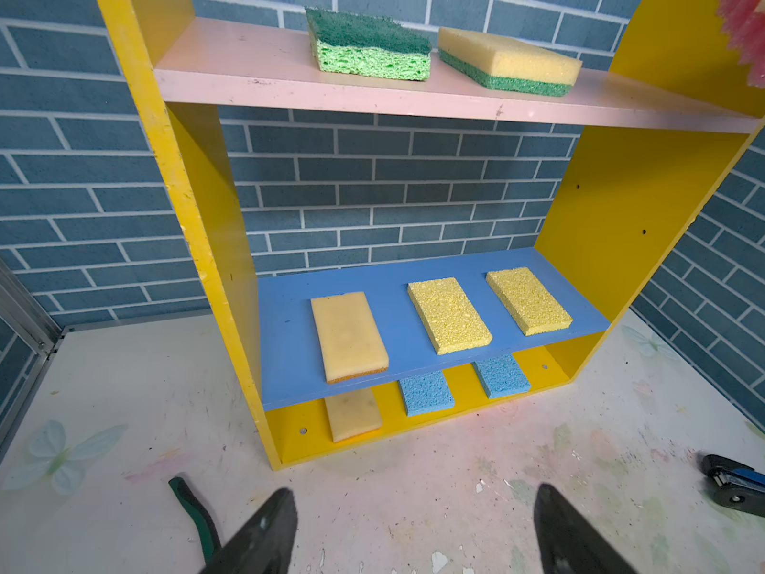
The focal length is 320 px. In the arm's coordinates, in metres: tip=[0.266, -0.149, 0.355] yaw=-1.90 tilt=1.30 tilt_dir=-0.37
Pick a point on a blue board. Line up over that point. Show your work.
Blue board: at (294, 383)
Where the gripper would land: below the picture
Gap right in the picture ~ -0.093 m
Gap up in the picture ~ 0.180 m
Picture right, in the arm's axes = (cos(yaw), sin(yaw)) = (cos(-1.90), sin(-1.90)) = (-0.323, -0.946)
Picture up, in the arm's axes = (-sin(yaw), cos(yaw)) = (0.946, -0.323)
Move = gap right * picture right + gap up * picture up = -0.093 * (-0.323, -0.946) + 0.180 * (0.946, -0.323) = (0.200, 0.030) m
New position = tip + move = (0.266, -0.149) + (0.200, 0.030) = (0.466, -0.119) m
Length of the move = sqrt(0.200**2 + 0.030**2) = 0.202 m
Lined up already (within 0.02 m)? 0.202 >= 0.02, so no
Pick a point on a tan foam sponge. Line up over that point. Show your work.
Tan foam sponge: at (355, 355)
Where the gripper would land: below the picture
Gap right in the picture ~ -0.032 m
Gap up in the picture ~ 0.204 m
Picture right, in the arm's axes = (cos(yaw), sin(yaw)) = (cos(-1.90), sin(-1.90)) = (-0.323, -0.946)
Picture up, in the arm's axes = (-sin(yaw), cos(yaw)) = (0.946, -0.323)
Move = gap right * picture right + gap up * picture up = -0.032 * (-0.323, -0.946) + 0.204 * (0.946, -0.323) = (0.203, -0.036) m
New position = tip + move = (0.266, -0.149) + (0.203, -0.036) = (0.469, -0.185) m
Length of the move = sqrt(0.203**2 + (-0.036)**2) = 0.206 m
Lined up already (within 0.02 m)? 0.206 >= 0.02, so no
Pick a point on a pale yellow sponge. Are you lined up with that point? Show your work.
Pale yellow sponge: at (457, 329)
Where the gripper would land: below the picture
Gap right in the picture ~ 0.093 m
Gap up in the picture ~ 0.259 m
Picture right, in the arm's axes = (cos(yaw), sin(yaw)) = (cos(-1.90), sin(-1.90)) = (-0.323, -0.946)
Picture up, in the arm's axes = (-sin(yaw), cos(yaw)) = (0.946, -0.323)
Move = gap right * picture right + gap up * picture up = 0.093 * (-0.323, -0.946) + 0.259 * (0.946, -0.323) = (0.215, -0.172) m
New position = tip + move = (0.266, -0.149) + (0.215, -0.172) = (0.481, -0.321) m
Length of the move = sqrt(0.215**2 + (-0.172)**2) = 0.275 m
Lined up (within 0.02 m)? 0.275 >= 0.02, so no
